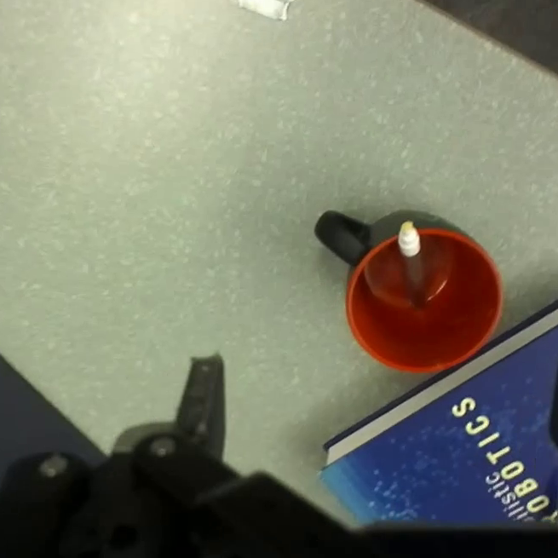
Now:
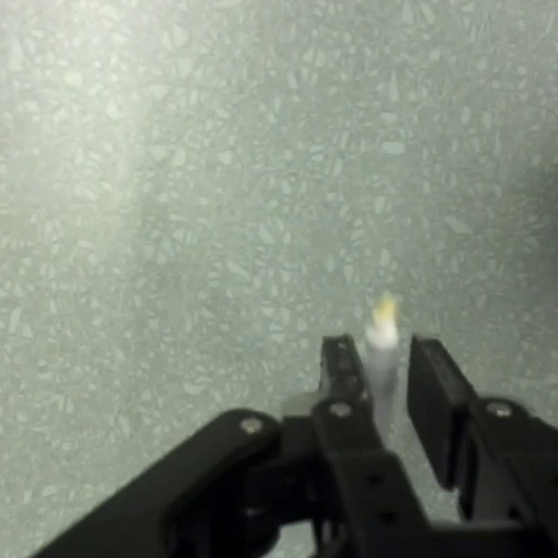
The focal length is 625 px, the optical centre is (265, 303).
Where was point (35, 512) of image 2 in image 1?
[24, 295]
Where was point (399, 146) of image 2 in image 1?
[259, 184]
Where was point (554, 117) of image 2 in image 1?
[332, 197]
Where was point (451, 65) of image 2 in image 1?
[293, 156]
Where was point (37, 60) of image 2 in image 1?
[106, 80]
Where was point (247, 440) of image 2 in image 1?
on the gripper
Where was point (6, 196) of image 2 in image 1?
[68, 135]
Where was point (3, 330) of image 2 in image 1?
[43, 198]
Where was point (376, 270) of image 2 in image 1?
[231, 237]
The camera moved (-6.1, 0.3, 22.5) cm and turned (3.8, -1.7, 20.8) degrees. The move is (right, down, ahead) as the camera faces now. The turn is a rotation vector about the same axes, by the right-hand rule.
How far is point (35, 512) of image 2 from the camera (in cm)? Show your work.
Match in image 1: (24, 295)
Lens distortion: small
Without the rotation = (24, 295) rotated by (-3.8, 1.7, -20.8) degrees = (64, 418)
Disparity in y = 418 − 512 = -94 px
Pixels from centre = 418 − 303 = 115 px
Depth = (focal length × move down − pixels from centre × move ahead) ÷ disparity = (625 × 0.3 − 115 × 22.5) ÷ (-94) = (187.5 − 2587.5) ÷ (-94) = -2400 ÷ (-94) = 25.5 cm
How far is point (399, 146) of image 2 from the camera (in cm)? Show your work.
Match in image 1: (259, 184)
Lens distortion: small
Without the rotation = (259, 184) rotated by (-3.8, 1.7, -20.8) degrees = (243, 232)
Disparity in x = 243 − 399 = -156 px
Pixels from centre = 243 − 265 = -22 px
Depth = (focal length × move right − pixels from centre × move ahead) ÷ disparity = (625 × (-6.1) − (-22) × 22.5) ÷ (-156) = (-3812.5 − (-495)) ÷ (-156) = -3317.5 ÷ (-156) = 21.3 cm
